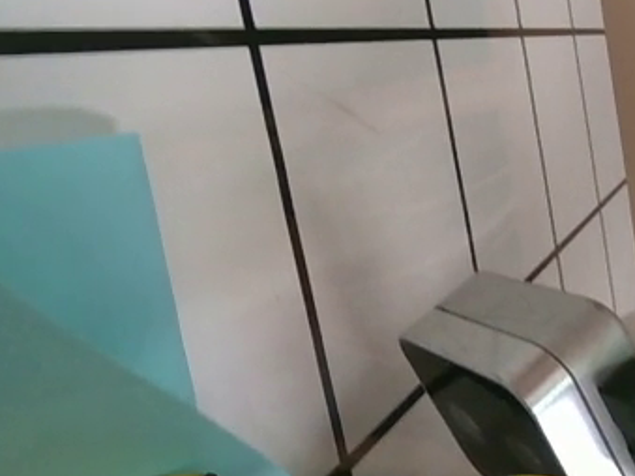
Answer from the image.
What depth does the camera see the surface at (27,109) at?
Options: 11.2 cm | 5.3 cm

11.2 cm

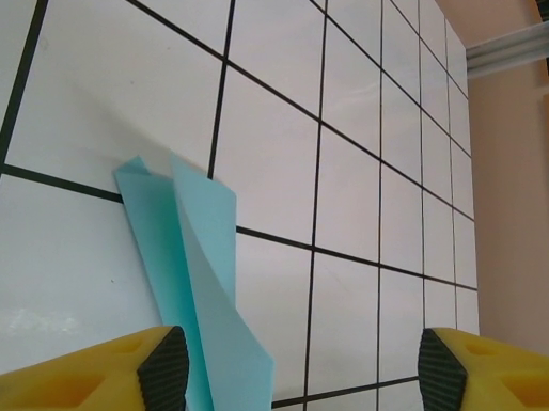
What depth does the camera see the surface at (396,152) at?
Options: 96.7 cm | 144.9 cm | 64.6 cm | 43.1 cm

43.1 cm

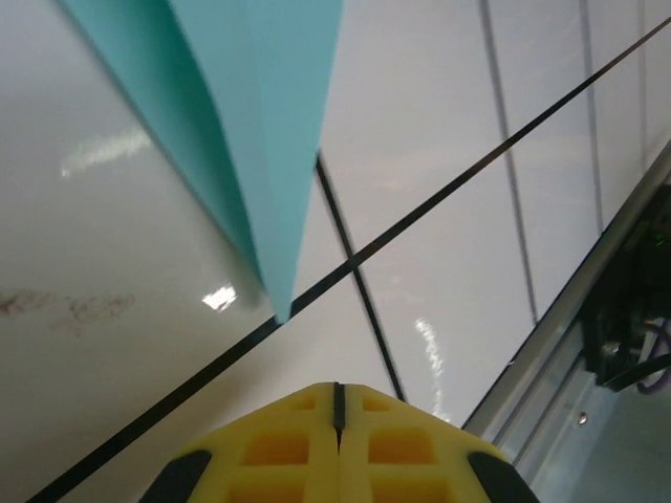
What depth does the camera see the surface at (131,437) at?
Options: 8.9 cm | 16.0 cm

8.9 cm

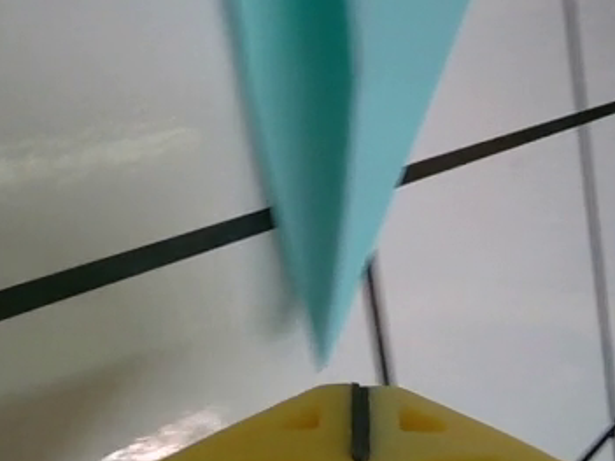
What depth does the camera see the surface at (247,370) at?
Options: 12.3 cm | 22.7 cm

12.3 cm

